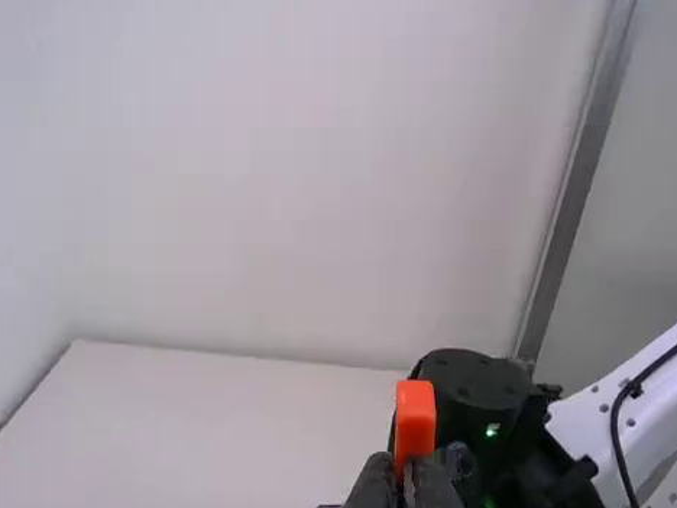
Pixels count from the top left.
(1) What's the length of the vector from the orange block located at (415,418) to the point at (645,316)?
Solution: 41.6 inches
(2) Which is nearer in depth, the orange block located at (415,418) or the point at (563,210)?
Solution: the orange block located at (415,418)
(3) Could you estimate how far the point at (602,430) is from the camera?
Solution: 13.5 inches
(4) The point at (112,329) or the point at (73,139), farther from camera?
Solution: the point at (112,329)
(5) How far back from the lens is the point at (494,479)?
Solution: 12.3 inches
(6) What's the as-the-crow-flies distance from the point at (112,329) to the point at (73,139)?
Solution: 12.9 inches
